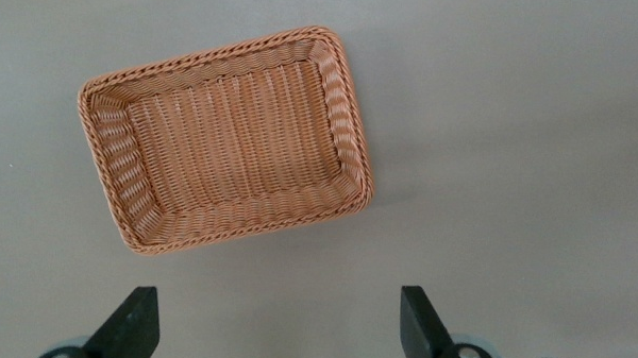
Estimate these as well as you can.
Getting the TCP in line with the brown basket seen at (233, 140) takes 3.7 in to the left and 0.9 in up.
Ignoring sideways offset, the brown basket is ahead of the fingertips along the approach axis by 16.6 in.
